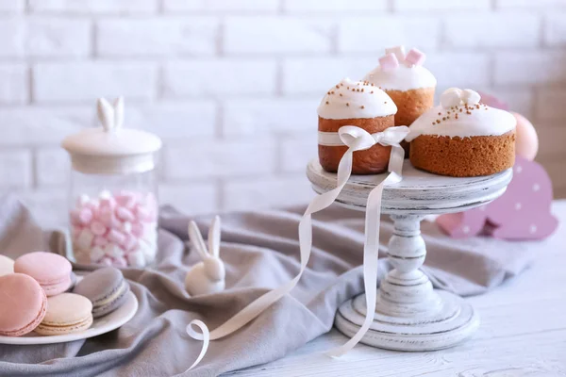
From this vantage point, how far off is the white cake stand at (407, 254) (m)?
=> The white cake stand at (407, 254) sits about 1.120 meters away.
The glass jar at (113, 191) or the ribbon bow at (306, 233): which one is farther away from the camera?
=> The glass jar.
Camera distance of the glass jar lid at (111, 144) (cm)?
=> The depth is 123.2 centimeters.
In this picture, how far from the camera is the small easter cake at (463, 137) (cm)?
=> Maybe 107.0 centimeters.
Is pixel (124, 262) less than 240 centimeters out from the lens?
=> Yes.
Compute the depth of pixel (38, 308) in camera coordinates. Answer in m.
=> Approximately 1.031 meters.
